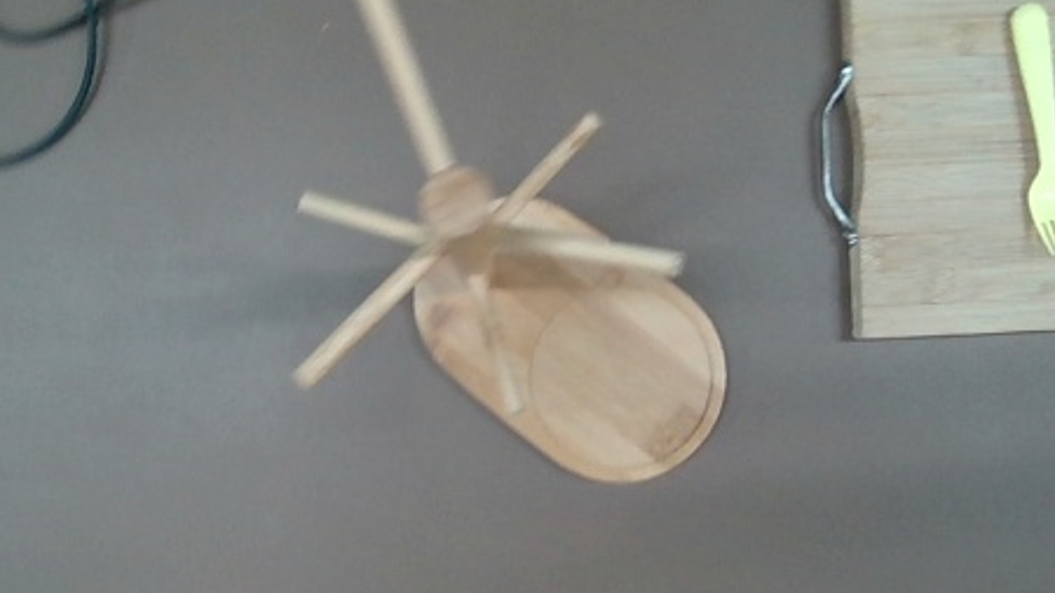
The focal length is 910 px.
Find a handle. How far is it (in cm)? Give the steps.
Position in the image: (1030, 22)
Endpoints: (1028, 6), (1043, 162)
Apparent size = √((1043 - 1028)² + (162 - 6)²) = 157 px
True size ≈ 9.8 cm
Depth = focal length × true size / apparent size = 910 × 9.8 / 157 = 56.8 cm
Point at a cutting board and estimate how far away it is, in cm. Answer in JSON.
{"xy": [945, 258], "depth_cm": 58.0}
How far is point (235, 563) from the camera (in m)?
0.608
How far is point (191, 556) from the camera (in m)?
0.608
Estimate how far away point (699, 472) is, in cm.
60.4
